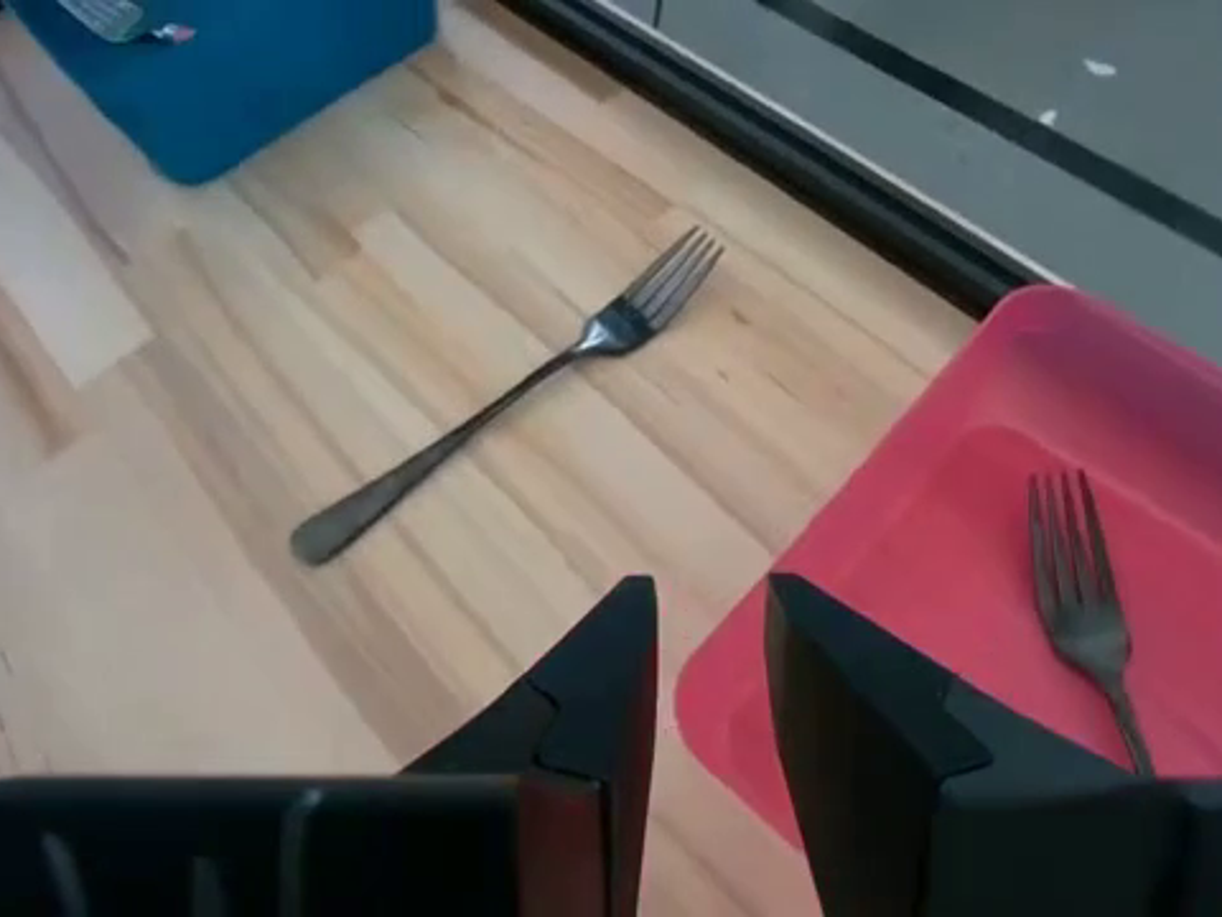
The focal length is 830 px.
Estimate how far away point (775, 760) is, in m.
0.264
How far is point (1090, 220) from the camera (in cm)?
134.2
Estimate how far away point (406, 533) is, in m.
0.314
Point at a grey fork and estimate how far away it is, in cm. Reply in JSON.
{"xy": [1080, 599], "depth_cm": 27.2}
